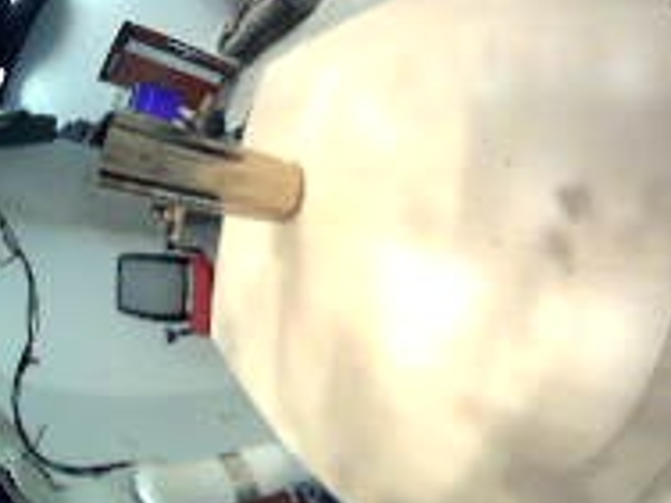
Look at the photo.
Which is nearer to the camera, would you say: the spot at (x=422, y=48) or the spot at (x=583, y=351)?
spot at (x=583, y=351)

The spot at (x=176, y=155) — depth in millimeters?
296

I want to know how far the spot at (x=419, y=180) is from the camera. I need it in millimeters.
253

